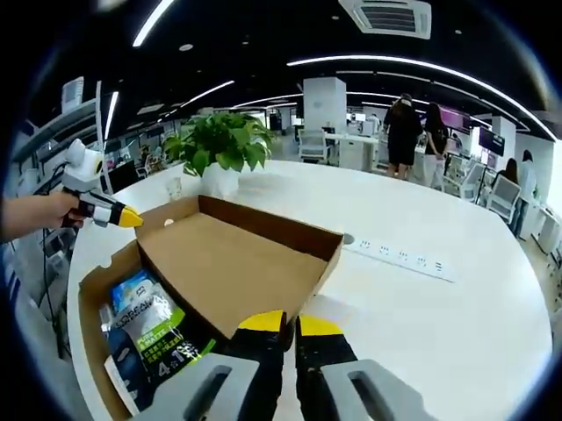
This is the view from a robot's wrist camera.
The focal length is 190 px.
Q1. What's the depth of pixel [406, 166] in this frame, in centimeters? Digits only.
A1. 212

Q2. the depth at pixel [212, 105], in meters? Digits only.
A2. 5.25

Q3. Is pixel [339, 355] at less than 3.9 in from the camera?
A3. Yes

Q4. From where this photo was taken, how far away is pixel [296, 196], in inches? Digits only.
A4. 23

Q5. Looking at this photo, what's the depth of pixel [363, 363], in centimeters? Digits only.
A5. 5

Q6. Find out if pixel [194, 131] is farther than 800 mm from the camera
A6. No

